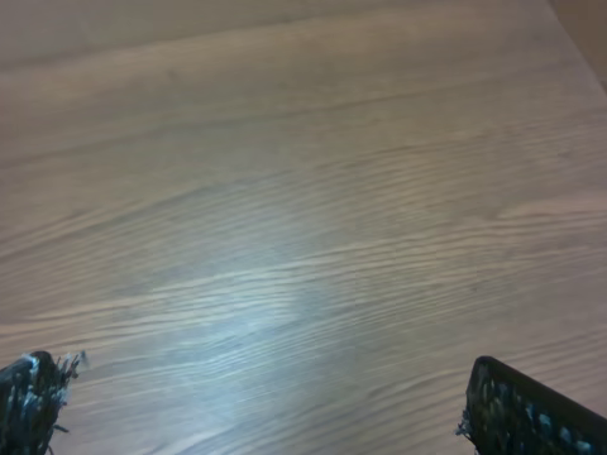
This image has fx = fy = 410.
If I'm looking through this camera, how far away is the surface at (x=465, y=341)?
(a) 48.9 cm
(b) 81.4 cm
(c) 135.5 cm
a
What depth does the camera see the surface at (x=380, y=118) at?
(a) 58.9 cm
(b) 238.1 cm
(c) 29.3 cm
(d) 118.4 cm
a
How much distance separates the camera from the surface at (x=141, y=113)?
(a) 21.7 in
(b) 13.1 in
a
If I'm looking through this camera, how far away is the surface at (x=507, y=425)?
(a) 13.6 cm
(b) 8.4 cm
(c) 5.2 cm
b
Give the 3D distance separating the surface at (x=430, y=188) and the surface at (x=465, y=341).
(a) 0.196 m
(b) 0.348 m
a
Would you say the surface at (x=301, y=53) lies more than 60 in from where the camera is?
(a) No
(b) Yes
a
